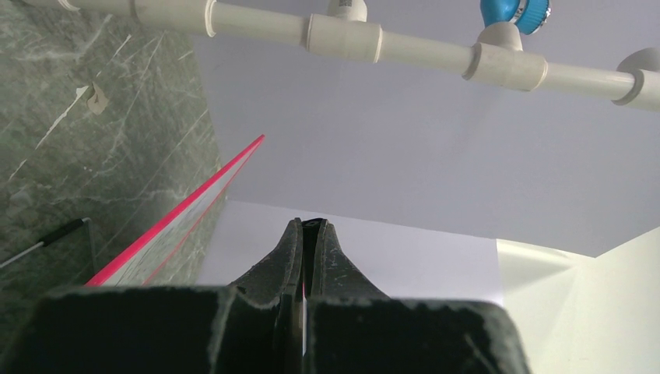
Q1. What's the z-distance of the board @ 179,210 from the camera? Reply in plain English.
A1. Relative to the camera, the board @ 179,210 sits at a depth of 26.8cm.

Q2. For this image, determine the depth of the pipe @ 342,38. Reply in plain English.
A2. The distance from the camera to the pipe @ 342,38 comes out to 28.8cm.

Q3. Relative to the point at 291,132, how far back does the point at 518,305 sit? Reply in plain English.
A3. The offset in depth of the point at 518,305 relative to the point at 291,132 is 23.1cm.

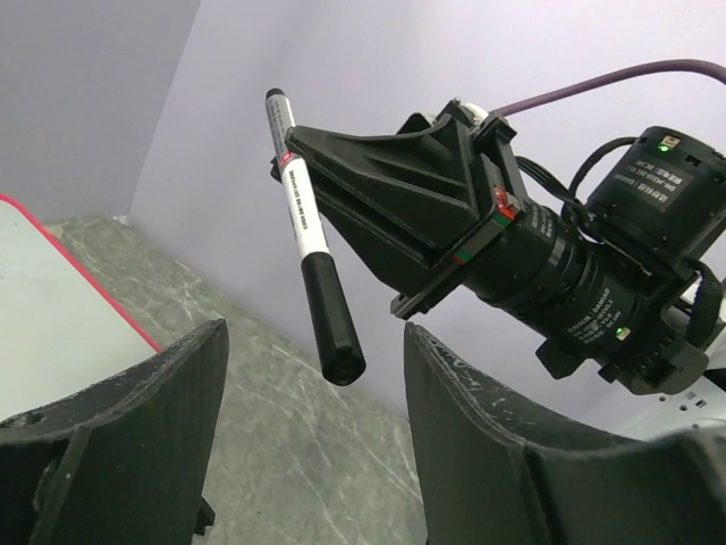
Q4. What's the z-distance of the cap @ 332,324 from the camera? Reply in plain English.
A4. Relative to the camera, the cap @ 332,324 sits at a depth of 13.7cm.

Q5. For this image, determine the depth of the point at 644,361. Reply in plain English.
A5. The distance from the camera to the point at 644,361 comes out to 28.0cm.

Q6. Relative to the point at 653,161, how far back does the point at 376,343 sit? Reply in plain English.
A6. The offset in depth of the point at 376,343 relative to the point at 653,161 is 55.3cm.

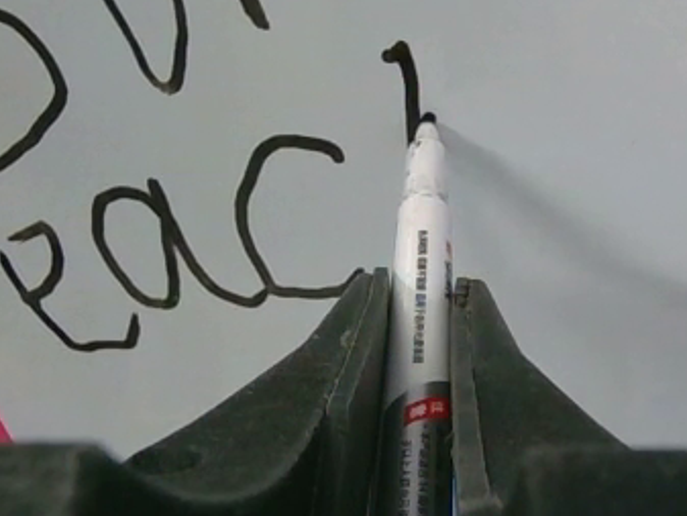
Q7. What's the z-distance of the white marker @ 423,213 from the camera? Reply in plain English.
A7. Relative to the camera, the white marker @ 423,213 sits at a depth of 15.6cm.

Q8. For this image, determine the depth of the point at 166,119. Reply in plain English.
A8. The distance from the camera to the point at 166,119 comes out to 19.0cm.

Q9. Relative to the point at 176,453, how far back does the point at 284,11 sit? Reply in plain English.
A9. The offset in depth of the point at 284,11 relative to the point at 176,453 is 9.3cm.

